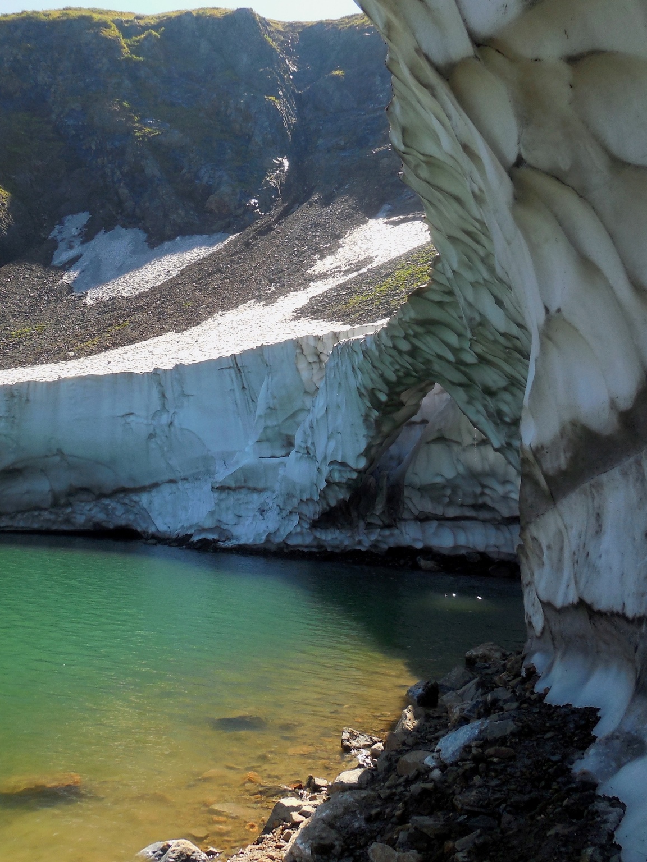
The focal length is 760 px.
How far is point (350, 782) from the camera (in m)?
3.111
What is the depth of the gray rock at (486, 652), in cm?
502.7
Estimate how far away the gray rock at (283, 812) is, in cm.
304.7
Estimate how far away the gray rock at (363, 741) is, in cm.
406.2
